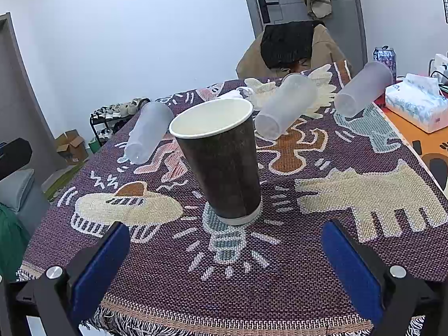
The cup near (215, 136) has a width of 6.9 centimetres.
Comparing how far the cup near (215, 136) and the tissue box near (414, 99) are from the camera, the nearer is the cup.
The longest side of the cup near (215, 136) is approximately 14.0 centimetres.
